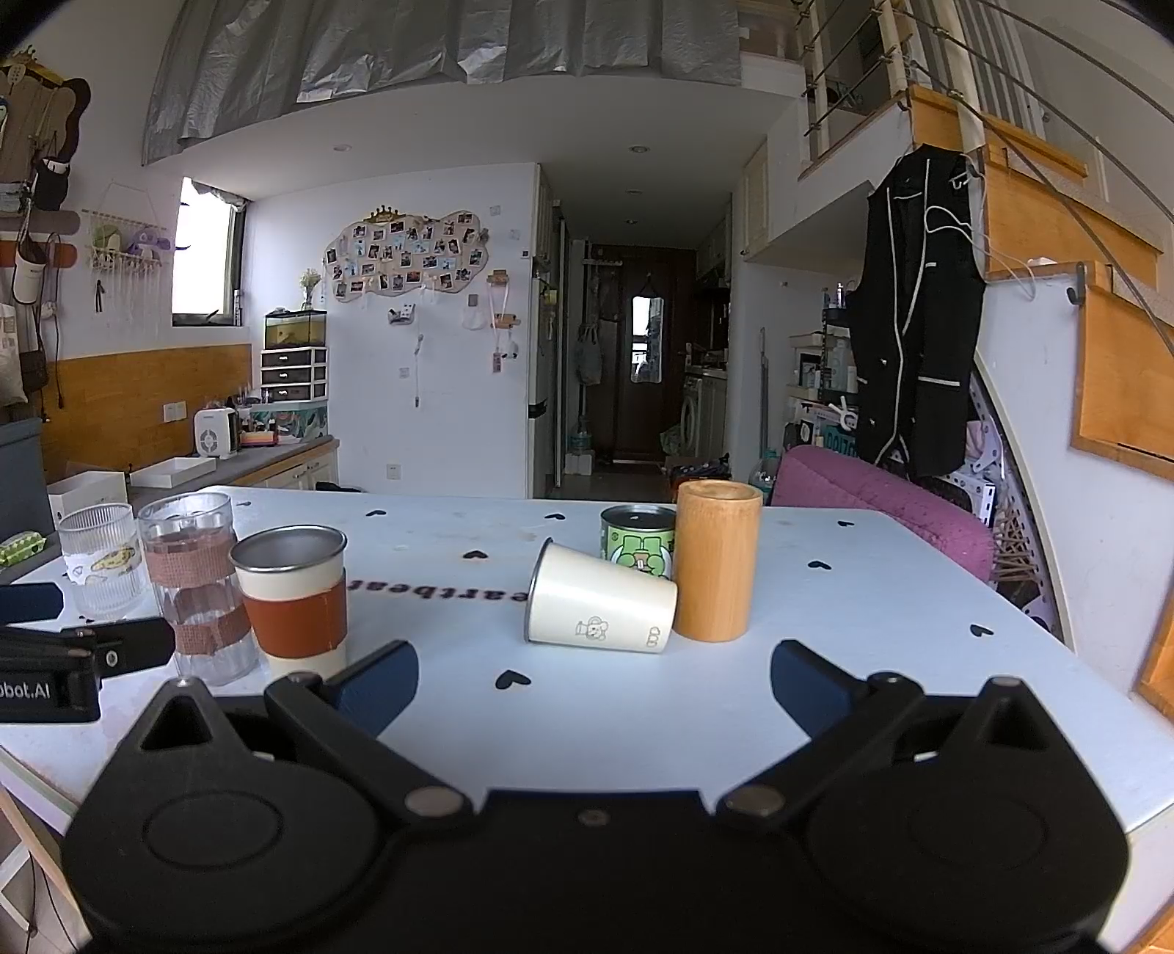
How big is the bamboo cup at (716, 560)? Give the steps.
True size ~ 13.0 cm
Edge pixels: (712, 642), (720, 480)
Size in the image = sqrt((720 - 712)**2 + (642 - 480)**2) = 162 px
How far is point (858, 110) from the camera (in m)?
1.121
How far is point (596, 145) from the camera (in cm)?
208.4
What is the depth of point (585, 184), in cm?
267.3
